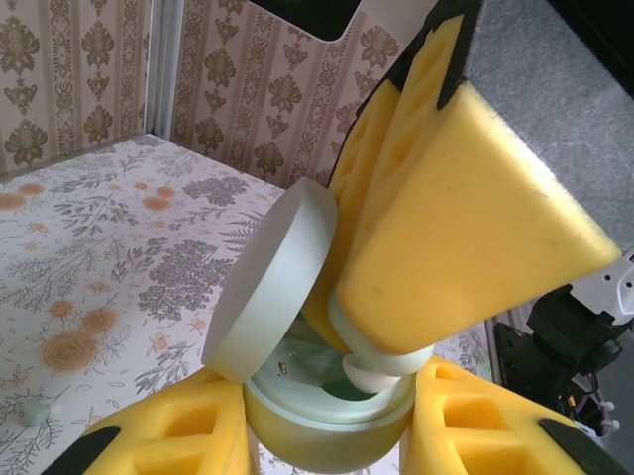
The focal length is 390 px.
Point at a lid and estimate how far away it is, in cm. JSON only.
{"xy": [272, 282], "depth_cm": 6.1}
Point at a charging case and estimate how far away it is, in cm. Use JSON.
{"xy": [298, 425], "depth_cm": 6.8}
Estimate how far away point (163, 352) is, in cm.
38.1
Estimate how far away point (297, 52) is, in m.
0.699
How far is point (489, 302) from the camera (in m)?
0.056
